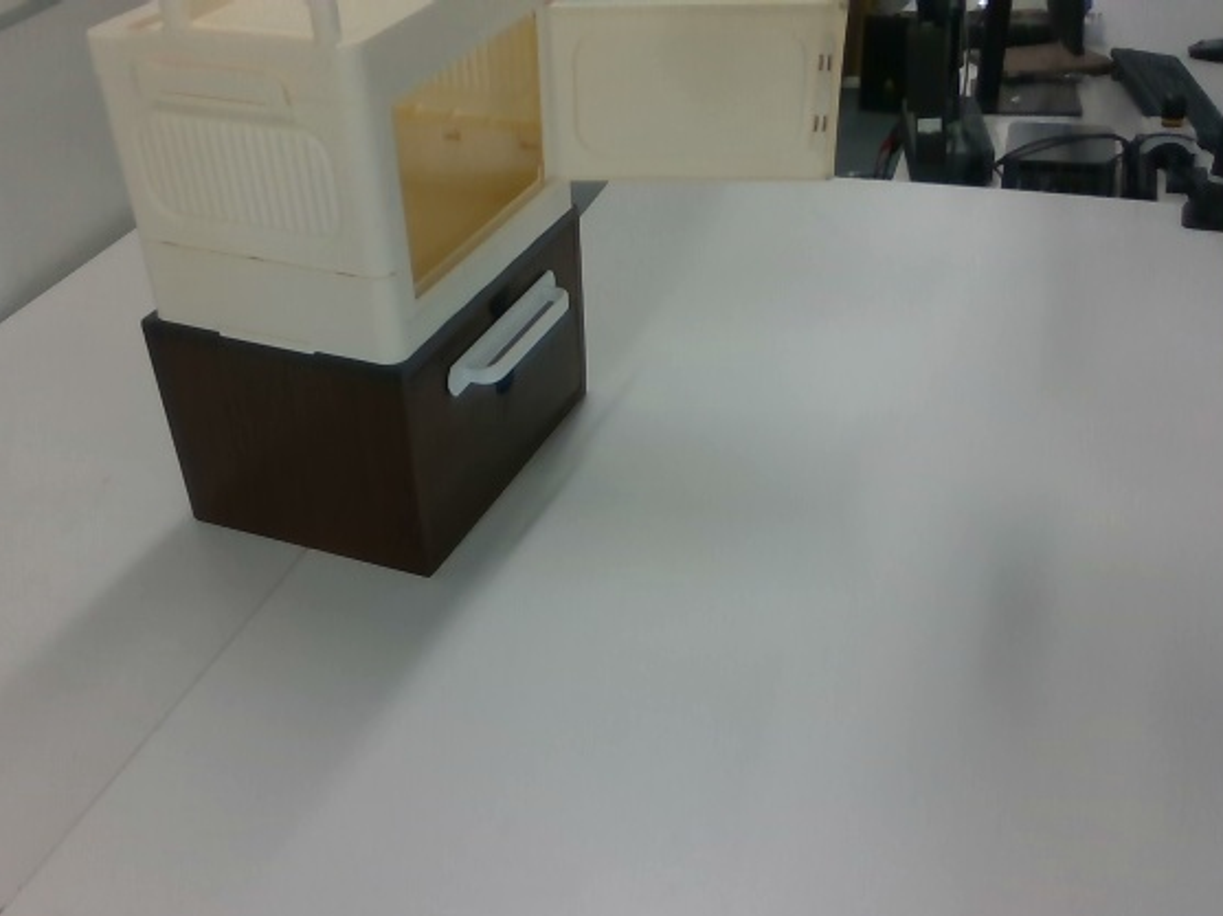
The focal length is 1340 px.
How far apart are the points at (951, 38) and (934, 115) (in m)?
0.055
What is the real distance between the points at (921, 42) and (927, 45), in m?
0.005
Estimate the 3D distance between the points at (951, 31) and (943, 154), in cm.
8.4
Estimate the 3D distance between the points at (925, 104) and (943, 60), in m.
0.031
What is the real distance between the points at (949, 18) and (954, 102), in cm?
10.8
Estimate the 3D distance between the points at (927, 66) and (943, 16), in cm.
4.1
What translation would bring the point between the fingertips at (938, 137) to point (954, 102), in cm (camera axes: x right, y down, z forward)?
1.9, -3.4, 2.3
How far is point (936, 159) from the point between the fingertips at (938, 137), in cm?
5.0
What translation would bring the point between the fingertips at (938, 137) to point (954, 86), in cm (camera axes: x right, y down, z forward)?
1.7, -4.4, 1.7
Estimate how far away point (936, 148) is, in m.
0.968
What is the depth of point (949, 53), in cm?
95.9
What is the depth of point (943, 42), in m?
0.912
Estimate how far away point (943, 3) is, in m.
0.928
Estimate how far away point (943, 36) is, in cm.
91.0
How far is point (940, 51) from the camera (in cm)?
91.5
